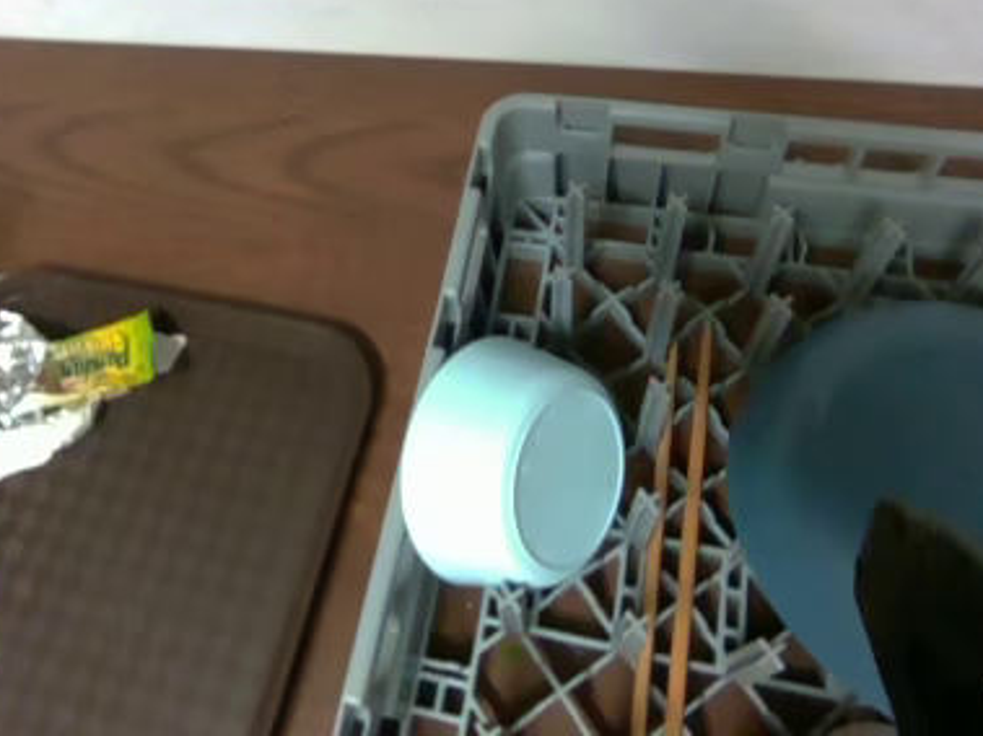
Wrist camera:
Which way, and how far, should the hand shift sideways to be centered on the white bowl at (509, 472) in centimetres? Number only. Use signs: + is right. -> +3.2
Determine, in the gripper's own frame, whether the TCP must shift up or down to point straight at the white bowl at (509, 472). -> down
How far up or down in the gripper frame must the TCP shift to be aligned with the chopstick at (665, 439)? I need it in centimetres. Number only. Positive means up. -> -20.2
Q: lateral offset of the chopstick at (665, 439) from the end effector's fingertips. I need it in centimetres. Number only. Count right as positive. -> +12.4
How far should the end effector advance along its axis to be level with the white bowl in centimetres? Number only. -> 21.3
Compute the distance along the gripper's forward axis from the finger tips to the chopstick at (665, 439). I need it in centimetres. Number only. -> 30.1
